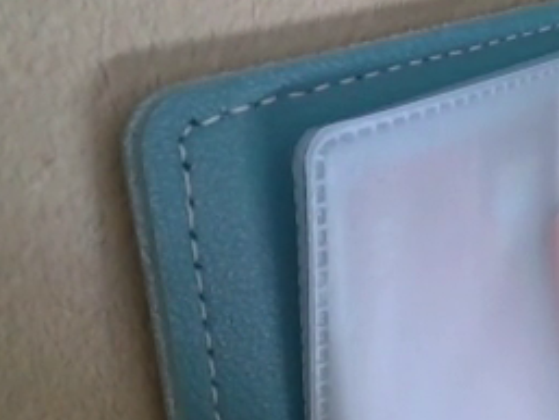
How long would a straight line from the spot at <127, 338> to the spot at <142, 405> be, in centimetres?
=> 0.8 cm
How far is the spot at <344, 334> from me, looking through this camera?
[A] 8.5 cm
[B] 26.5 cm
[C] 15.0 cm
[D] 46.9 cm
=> [A]
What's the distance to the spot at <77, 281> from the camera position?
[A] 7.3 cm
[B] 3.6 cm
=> [A]
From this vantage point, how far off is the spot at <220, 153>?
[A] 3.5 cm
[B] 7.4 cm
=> [B]
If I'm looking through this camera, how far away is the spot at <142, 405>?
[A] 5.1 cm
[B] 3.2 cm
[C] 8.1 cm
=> [C]
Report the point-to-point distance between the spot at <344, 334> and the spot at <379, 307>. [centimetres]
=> 0.5 cm
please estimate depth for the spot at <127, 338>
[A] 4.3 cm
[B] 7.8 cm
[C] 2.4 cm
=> [B]
